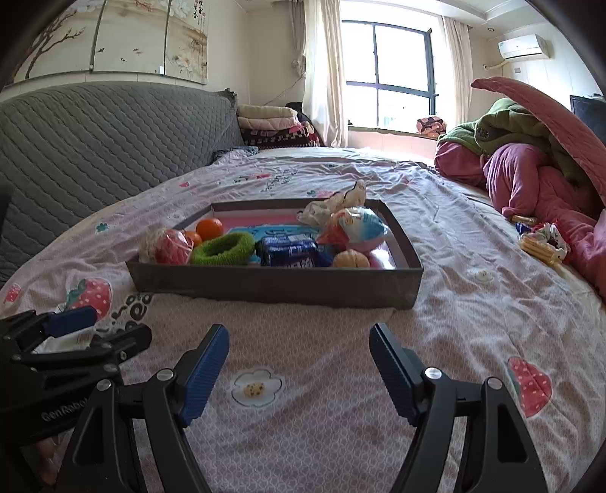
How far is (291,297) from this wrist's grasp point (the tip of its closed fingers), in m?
0.062

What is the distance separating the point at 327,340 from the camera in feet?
0.515

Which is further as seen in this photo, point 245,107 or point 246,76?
point 246,76

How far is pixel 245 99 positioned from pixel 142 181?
6.954 ft

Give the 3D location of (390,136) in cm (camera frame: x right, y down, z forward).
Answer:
(110.6, -159.5, 240.9)

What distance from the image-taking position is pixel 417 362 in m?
0.078

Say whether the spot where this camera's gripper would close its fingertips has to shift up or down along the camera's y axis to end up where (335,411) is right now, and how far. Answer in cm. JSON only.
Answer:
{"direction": "down", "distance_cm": 4.7}

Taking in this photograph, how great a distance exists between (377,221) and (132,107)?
109.1 cm

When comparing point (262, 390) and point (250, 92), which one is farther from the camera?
point (250, 92)

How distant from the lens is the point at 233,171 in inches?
29.92

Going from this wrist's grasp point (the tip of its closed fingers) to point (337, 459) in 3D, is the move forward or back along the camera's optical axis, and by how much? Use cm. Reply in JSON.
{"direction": "back", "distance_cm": 4.2}

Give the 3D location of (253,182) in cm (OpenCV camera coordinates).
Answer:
(-12.6, -22.1, 58.3)

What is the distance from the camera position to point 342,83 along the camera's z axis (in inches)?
80.86

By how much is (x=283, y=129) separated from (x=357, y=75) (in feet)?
6.801

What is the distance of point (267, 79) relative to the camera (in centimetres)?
214.2

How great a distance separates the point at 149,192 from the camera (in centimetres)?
66.4

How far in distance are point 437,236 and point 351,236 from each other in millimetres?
165

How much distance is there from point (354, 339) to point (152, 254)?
21.2cm

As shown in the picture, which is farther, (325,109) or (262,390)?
(325,109)

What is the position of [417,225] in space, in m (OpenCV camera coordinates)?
(0.186, -0.063, 0.336)

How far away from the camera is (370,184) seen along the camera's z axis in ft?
1.869

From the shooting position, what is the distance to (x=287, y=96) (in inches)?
88.27

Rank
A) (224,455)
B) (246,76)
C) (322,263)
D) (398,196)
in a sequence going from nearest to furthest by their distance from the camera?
(224,455)
(322,263)
(398,196)
(246,76)

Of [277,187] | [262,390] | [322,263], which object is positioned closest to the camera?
[262,390]

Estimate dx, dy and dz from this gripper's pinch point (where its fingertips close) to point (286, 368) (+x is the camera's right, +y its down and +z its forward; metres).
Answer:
(-0.011, 0.031, 0.013)

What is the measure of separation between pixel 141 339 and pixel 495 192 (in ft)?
2.601

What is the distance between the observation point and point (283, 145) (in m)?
1.797
